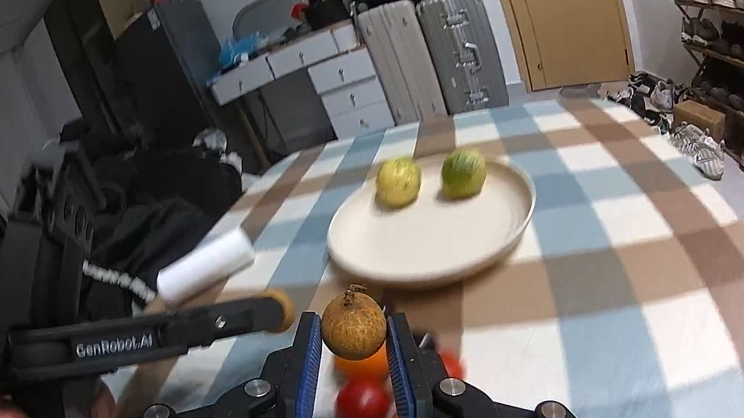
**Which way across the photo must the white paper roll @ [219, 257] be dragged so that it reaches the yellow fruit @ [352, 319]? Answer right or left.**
right

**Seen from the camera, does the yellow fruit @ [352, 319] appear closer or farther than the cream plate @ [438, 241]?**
closer

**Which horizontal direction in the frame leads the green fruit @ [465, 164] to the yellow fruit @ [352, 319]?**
left

